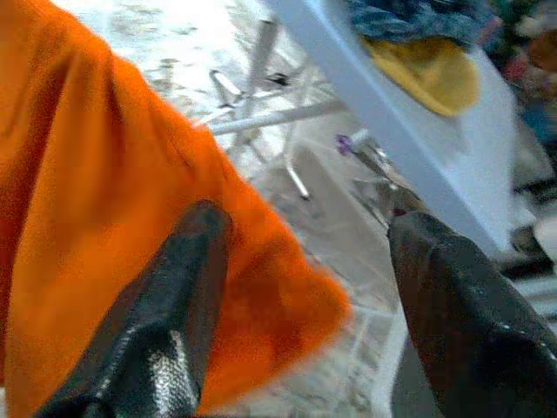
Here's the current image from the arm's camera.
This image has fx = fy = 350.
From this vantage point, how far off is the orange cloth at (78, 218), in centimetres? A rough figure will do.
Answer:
about 11 centimetres
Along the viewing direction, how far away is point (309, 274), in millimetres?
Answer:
about 103 millimetres
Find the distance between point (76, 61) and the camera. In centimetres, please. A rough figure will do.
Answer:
about 11 centimetres
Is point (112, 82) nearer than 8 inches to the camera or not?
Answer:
yes
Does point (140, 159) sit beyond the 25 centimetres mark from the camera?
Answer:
no
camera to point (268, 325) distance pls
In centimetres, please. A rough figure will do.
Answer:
about 11 centimetres
